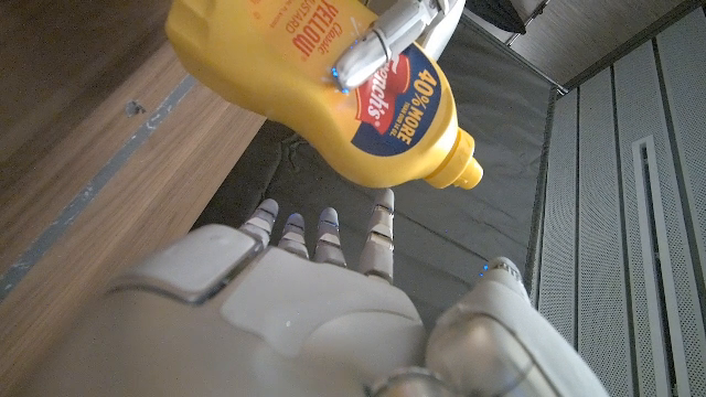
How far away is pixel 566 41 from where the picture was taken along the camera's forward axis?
1484 mm

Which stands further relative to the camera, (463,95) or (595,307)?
(595,307)

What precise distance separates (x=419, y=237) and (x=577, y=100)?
1.674m

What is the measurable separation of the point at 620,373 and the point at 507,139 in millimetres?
957

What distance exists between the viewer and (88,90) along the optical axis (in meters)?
0.182

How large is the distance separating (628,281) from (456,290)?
0.951 metres

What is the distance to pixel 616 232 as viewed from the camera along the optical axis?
111.9cm

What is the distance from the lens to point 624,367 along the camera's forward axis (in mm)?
936

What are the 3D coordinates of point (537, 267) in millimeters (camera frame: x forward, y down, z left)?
(1351, 307, -994)

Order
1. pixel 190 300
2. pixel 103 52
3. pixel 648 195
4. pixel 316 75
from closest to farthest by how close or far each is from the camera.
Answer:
pixel 190 300 < pixel 316 75 < pixel 103 52 < pixel 648 195

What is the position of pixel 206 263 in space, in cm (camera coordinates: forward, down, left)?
(6.3, 1.3, 3.9)

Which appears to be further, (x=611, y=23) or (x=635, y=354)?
(x=611, y=23)

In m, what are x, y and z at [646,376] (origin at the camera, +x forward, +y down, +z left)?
(0.882, 0.562, -1.040)

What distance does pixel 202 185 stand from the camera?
16.86 inches

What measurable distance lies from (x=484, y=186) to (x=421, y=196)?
9.00 inches

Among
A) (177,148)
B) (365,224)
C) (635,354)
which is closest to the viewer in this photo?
(177,148)

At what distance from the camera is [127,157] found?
0.244 m

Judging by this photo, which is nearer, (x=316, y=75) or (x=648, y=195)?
(x=316, y=75)

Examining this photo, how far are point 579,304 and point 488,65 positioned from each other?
107.8cm

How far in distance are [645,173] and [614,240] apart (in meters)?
0.311

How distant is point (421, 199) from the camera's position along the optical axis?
2.186ft

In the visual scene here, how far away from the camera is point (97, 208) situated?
0.789 feet

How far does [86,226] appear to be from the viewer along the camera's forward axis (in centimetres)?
23.8
